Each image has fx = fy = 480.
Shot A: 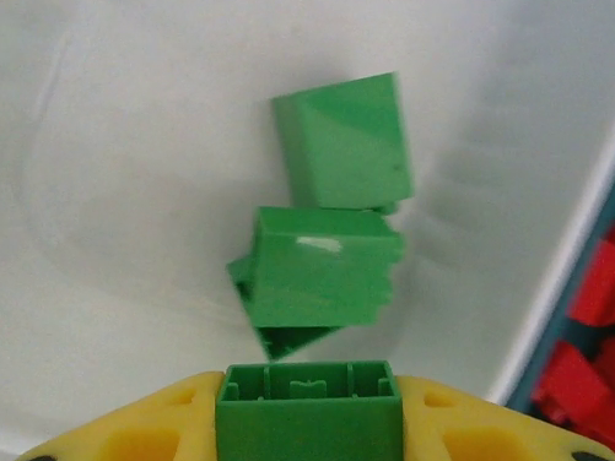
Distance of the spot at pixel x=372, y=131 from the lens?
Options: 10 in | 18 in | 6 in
6 in
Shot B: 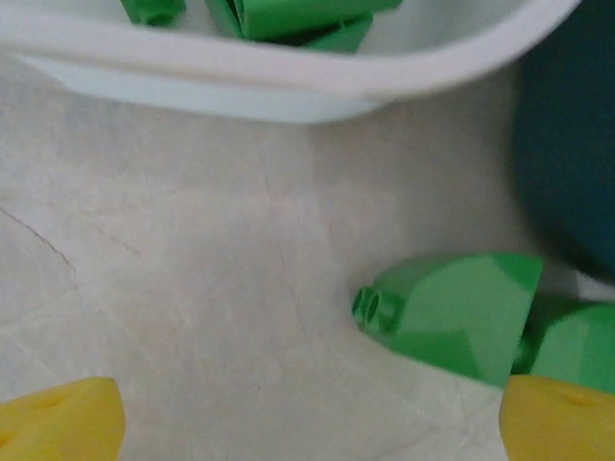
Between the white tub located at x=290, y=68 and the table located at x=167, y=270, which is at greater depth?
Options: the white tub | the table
the table
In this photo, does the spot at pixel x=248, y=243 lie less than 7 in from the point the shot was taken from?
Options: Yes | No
Yes
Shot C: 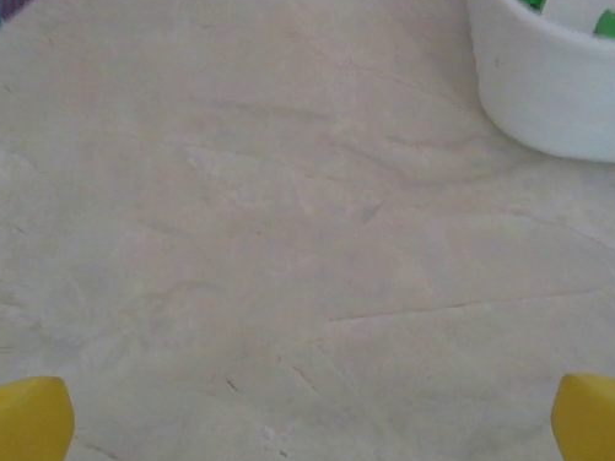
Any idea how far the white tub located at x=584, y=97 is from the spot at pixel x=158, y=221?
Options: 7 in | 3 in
7 in
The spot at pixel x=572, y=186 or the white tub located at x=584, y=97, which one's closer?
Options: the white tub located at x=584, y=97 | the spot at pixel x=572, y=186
the white tub located at x=584, y=97
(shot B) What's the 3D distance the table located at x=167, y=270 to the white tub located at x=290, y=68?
3 in
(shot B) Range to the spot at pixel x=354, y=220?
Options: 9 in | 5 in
5 in
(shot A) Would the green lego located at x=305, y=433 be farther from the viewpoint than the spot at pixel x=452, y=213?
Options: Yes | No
No
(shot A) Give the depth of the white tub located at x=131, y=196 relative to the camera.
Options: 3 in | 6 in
6 in
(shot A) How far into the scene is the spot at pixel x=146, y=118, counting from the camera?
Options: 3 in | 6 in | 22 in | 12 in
6 in
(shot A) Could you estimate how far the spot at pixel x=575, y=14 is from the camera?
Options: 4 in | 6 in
6 in
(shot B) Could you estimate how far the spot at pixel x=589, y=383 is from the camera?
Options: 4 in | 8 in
4 in
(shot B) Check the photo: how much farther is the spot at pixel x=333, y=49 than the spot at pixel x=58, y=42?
2 in
